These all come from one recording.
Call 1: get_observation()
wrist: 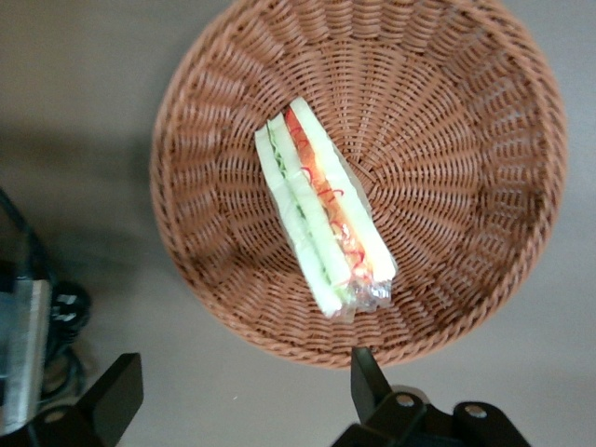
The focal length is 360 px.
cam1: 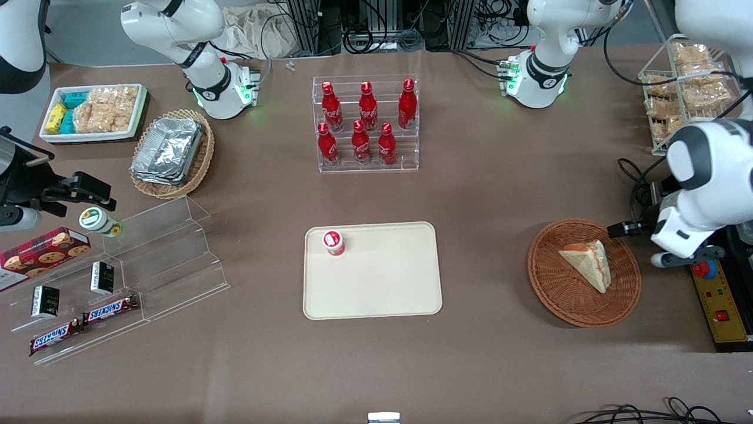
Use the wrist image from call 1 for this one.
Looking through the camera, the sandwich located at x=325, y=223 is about 217 millimeters away.
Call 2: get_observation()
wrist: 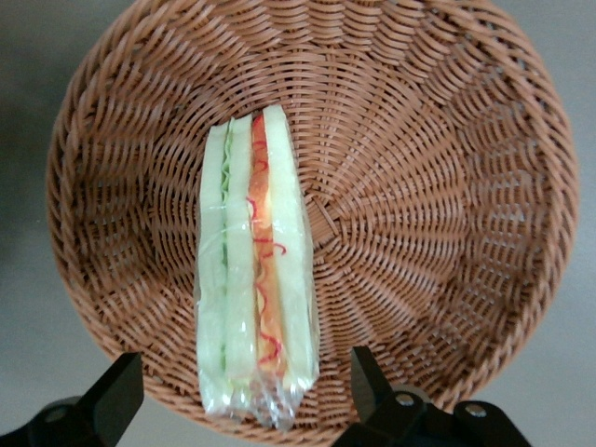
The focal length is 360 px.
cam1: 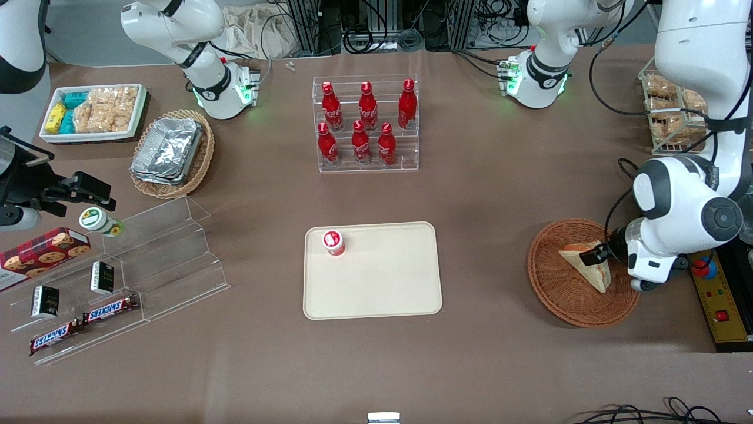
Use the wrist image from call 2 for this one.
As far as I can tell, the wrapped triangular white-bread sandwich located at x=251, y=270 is 162 millimeters from the camera.
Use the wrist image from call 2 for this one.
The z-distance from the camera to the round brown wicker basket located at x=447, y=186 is 234 millimeters.
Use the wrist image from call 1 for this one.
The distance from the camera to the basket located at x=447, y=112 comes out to 283 millimeters.
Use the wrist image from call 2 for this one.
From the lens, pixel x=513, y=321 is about 217 millimeters away.
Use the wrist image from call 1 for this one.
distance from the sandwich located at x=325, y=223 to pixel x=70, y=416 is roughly 154 millimeters
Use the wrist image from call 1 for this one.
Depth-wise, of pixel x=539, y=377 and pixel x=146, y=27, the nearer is pixel x=146, y=27.
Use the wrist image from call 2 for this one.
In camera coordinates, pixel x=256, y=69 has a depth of 217 millimeters.
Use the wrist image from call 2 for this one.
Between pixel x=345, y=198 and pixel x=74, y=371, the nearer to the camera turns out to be pixel x=345, y=198.
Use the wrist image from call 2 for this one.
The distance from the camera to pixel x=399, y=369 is 258 millimeters.
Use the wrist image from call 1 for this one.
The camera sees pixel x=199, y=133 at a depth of 273 millimeters.
